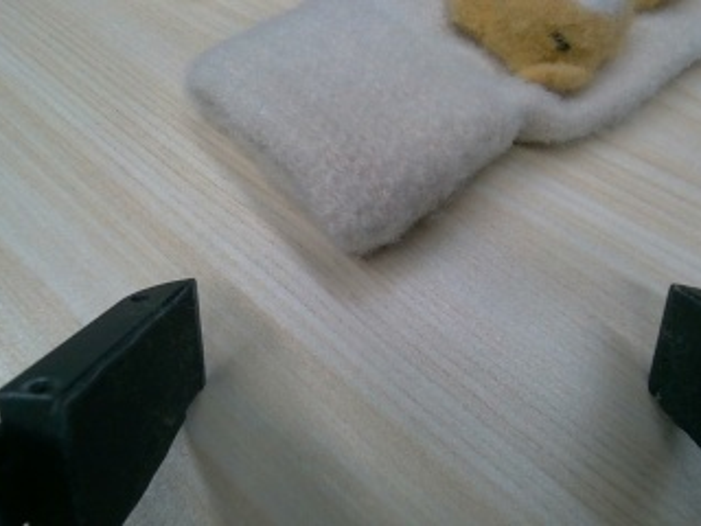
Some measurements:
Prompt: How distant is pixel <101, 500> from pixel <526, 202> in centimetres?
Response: 10.3

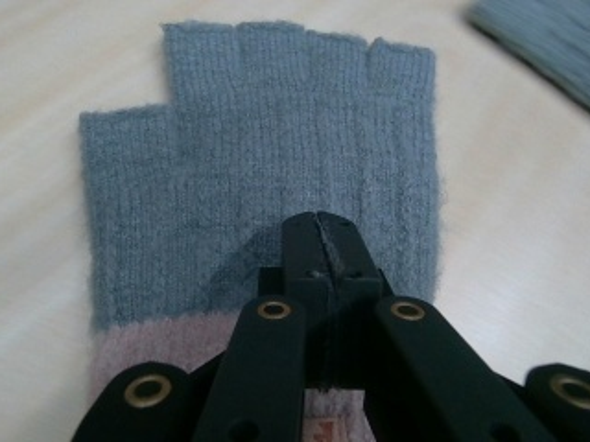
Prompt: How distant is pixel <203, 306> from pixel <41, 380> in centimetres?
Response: 4.8

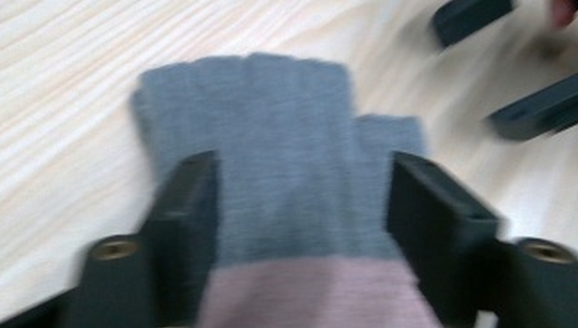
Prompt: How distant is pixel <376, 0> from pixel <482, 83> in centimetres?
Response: 7.8

